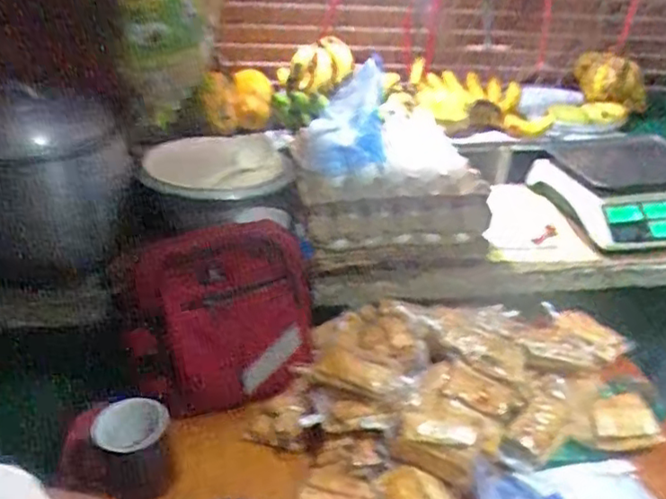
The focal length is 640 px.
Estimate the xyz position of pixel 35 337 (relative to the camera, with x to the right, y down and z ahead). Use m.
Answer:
(-0.447, 0.132, 0.955)

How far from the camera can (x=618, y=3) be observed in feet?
3.863

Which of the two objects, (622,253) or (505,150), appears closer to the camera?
(622,253)

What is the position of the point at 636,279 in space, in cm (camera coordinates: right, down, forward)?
(49.6, 4.9, 103.7)

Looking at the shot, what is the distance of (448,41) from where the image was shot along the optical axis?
115.1 cm

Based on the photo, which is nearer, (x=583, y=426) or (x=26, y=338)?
(x=583, y=426)

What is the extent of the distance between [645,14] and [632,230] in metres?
0.464

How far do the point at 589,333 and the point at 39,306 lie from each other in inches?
32.11

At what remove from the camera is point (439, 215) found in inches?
37.44

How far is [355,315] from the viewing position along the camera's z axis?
97.4cm

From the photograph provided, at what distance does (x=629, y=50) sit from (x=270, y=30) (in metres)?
0.726

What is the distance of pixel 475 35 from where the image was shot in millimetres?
1152

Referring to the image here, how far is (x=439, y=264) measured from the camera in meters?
0.986

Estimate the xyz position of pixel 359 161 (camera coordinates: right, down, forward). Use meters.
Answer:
(0.039, -0.131, 0.952)

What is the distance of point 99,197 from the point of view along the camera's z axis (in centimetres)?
89.2

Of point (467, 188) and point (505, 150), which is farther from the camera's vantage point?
point (505, 150)

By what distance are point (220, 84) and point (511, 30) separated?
0.575 meters

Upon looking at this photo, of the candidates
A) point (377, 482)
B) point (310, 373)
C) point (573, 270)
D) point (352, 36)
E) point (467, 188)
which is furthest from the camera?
point (352, 36)

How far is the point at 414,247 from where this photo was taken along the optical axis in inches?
38.15

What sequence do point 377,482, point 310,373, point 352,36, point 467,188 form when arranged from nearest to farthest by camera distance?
point 377,482 → point 310,373 → point 467,188 → point 352,36

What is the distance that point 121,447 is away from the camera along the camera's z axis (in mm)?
735

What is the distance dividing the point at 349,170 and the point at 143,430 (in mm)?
463

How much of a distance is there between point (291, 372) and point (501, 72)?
0.757 metres
